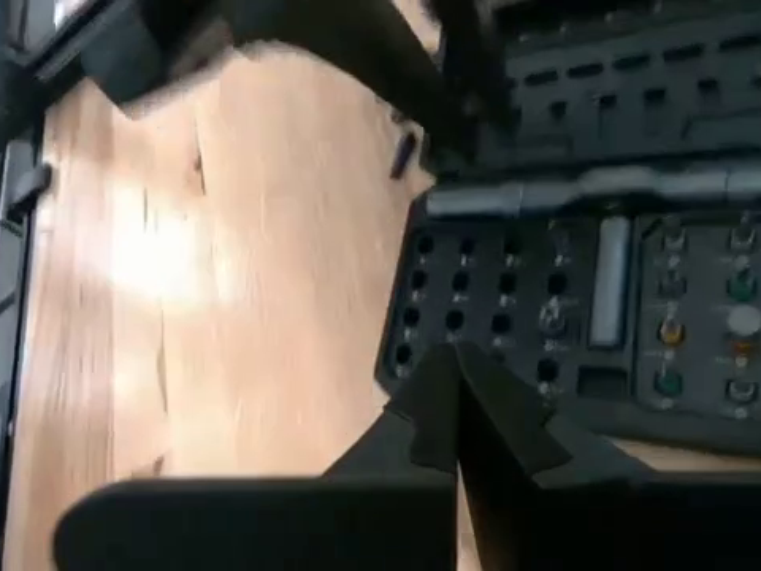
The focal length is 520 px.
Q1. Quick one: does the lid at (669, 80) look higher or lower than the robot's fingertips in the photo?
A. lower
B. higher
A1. B

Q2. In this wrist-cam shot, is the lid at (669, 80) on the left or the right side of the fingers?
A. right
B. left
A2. A

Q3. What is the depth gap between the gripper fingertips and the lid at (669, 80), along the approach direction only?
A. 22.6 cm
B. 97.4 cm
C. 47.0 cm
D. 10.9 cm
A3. D

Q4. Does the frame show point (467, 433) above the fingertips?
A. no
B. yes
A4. A

